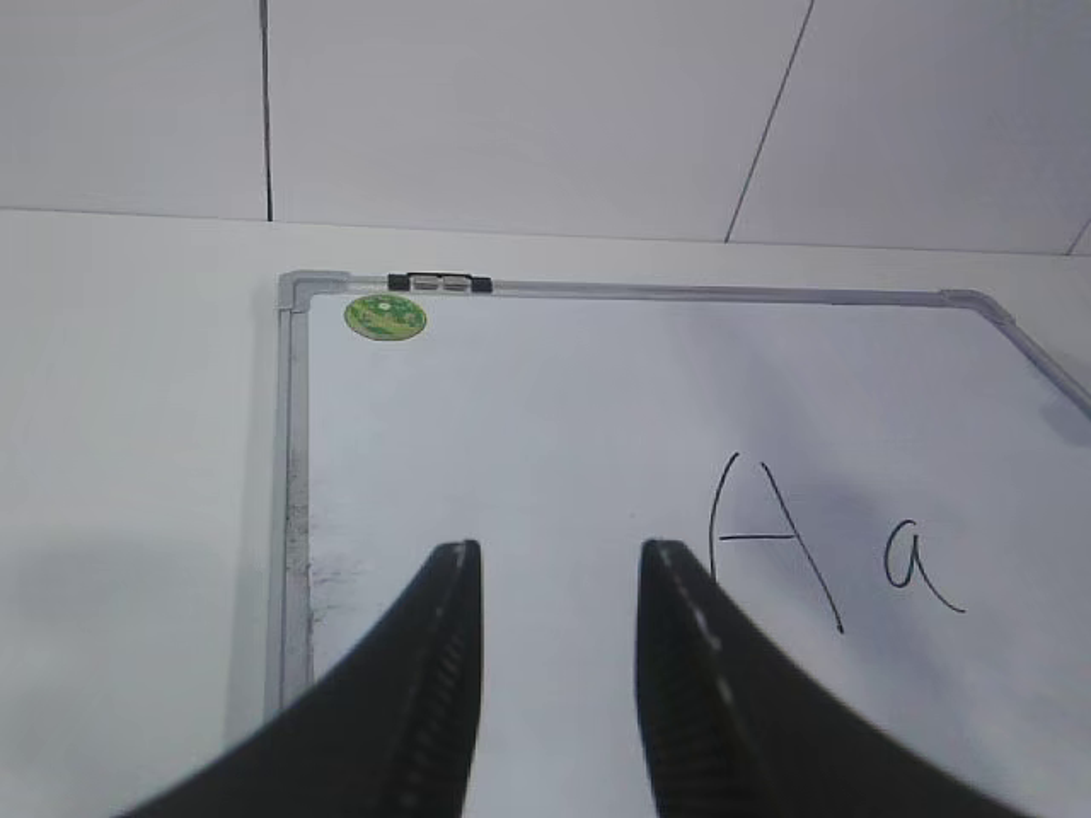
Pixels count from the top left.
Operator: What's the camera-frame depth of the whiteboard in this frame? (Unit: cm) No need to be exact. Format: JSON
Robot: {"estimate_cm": 53}
